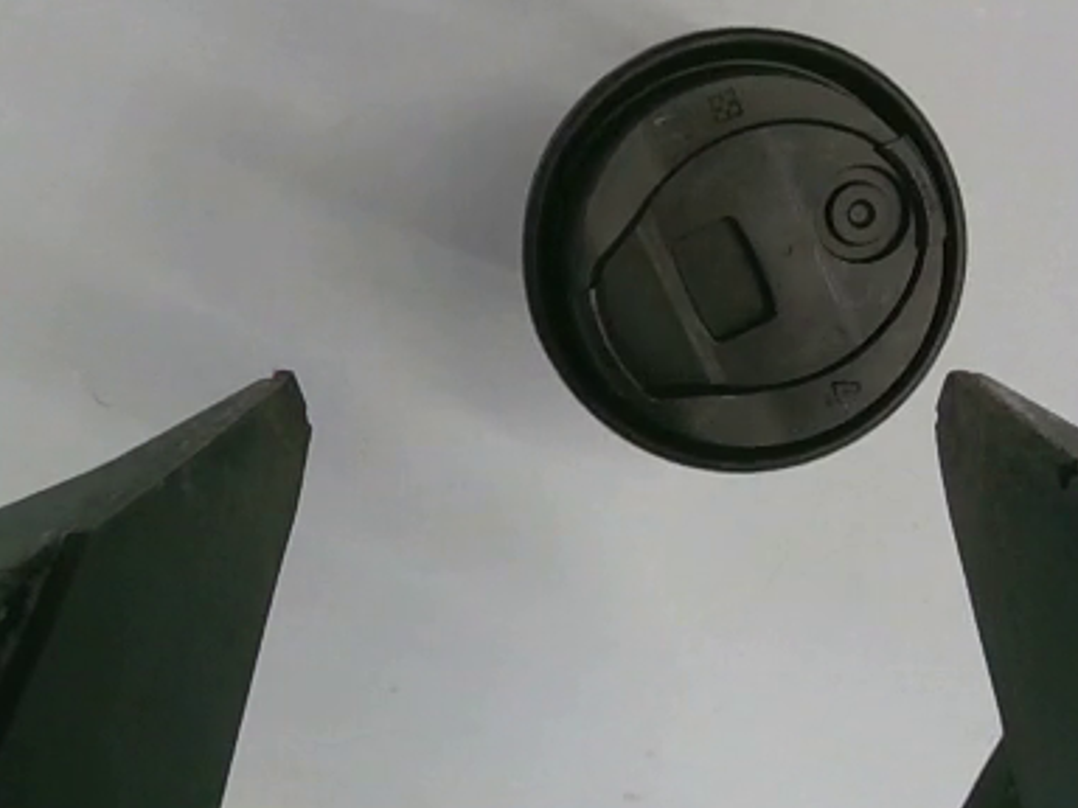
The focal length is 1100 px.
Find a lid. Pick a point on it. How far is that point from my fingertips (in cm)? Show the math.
Where the fingertips would meet: pixel (616, 405), depth ≈ 14.9 cm
Lid: pixel (742, 209), depth ≈ 20.2 cm
Forward = object depth - fingertip depth = 20.2 - 14.9 = 5.3 cm
Right of the fingertips ≈ 2.2 cm
Down from the fingertips ≈ -3.0 cm
Total distance = sqrt(forward^2 + right^2 + down^2) = sqrt(5.3^2 + 2.2^2 + (-3.0)^2) = 6.5 cm
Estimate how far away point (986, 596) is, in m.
0.131
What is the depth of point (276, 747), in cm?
31.8
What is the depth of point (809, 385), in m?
0.207
